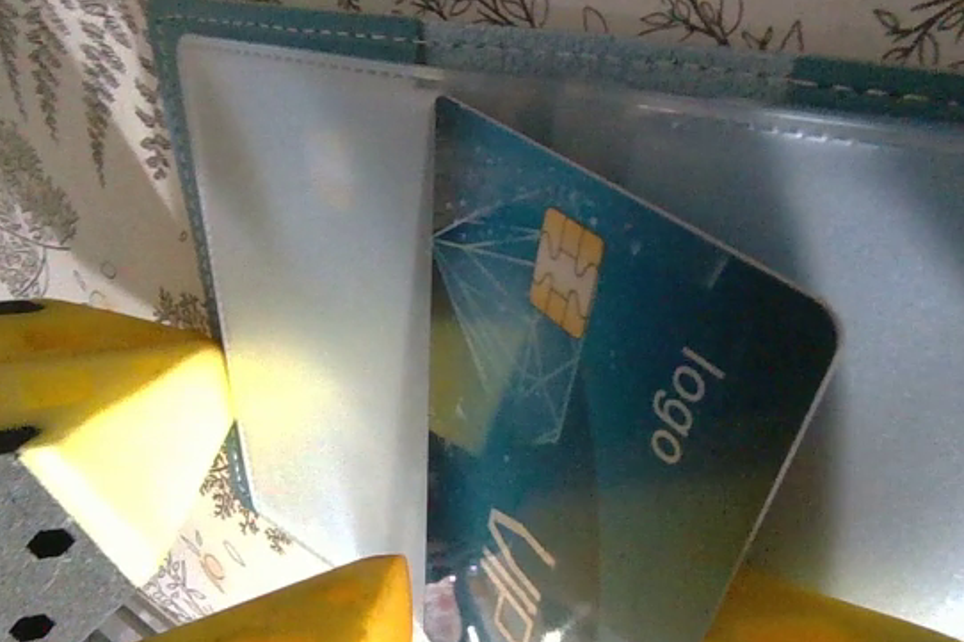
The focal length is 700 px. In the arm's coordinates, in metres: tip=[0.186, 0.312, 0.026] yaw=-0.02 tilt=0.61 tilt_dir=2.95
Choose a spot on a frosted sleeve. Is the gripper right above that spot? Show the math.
Frosted sleeve: pixel (308, 288)
Where the gripper would land: (526, 587)
Offset right in the picture: about -0.042 m
Offset up in the picture: about 0.034 m
Picture right, in the arm's axes = (cos(yaw), sin(yaw)) = (cos(-0.02), sin(-0.02)) = (1.000, -0.020)
Picture up, in the arm's axes = (-sin(yaw), cos(yaw)) = (0.020, 1.000)
Move = offset right * picture right + offset up * picture up = -0.042 * (1.000, -0.020) + 0.034 * (0.020, 1.000) = (-0.041, 0.035) m
Target = tip + move = (0.186, 0.312) + (-0.041, 0.035) = (0.145, 0.347) m
Distance to move = sqrt((-0.041)^2 + 0.035^2) = 0.054 m
Lined up (within 0.02 m)? 0.054 >= 0.02, so no
